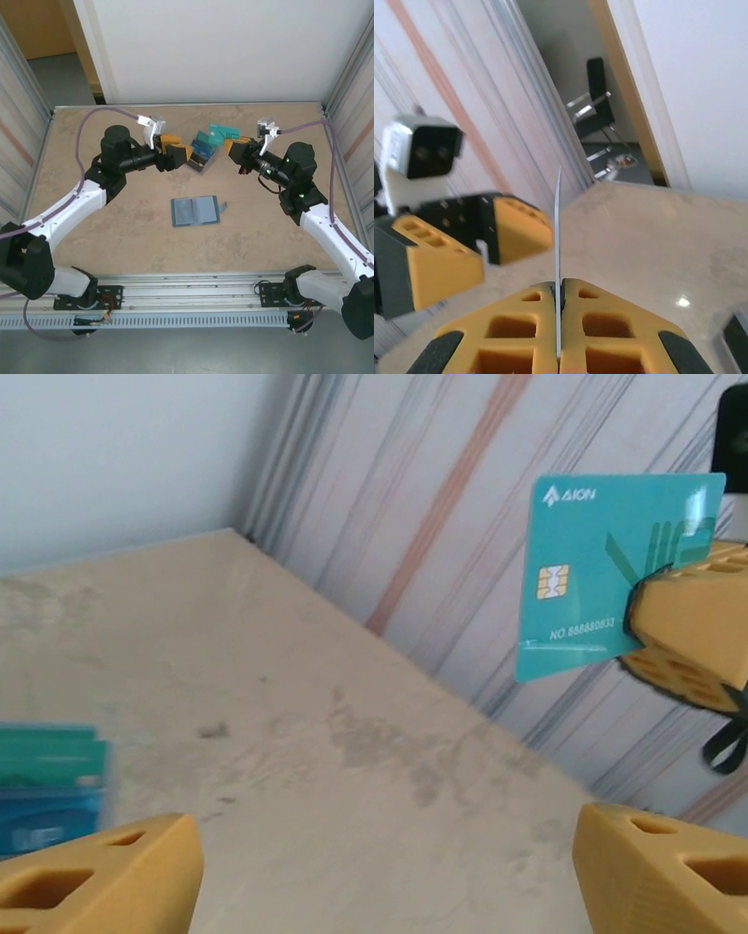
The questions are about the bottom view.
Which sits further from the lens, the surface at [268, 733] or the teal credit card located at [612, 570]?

The surface at [268, 733] is the more distant one.

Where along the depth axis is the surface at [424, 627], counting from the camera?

Roughly 77.9 centimetres.

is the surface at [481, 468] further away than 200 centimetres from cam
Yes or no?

no

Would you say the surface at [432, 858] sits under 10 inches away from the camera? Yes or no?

no

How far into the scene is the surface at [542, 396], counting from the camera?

Maybe 61.1 centimetres.

